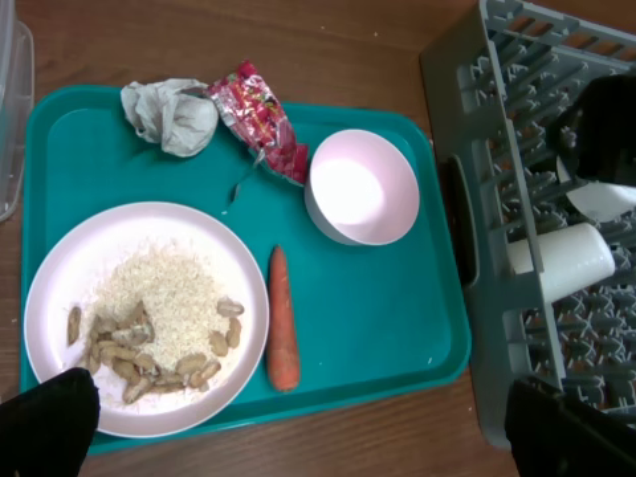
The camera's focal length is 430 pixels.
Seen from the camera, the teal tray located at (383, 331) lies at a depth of 44.0cm.
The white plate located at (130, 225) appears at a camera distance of 36.2cm.
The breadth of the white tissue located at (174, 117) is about 7.7cm.
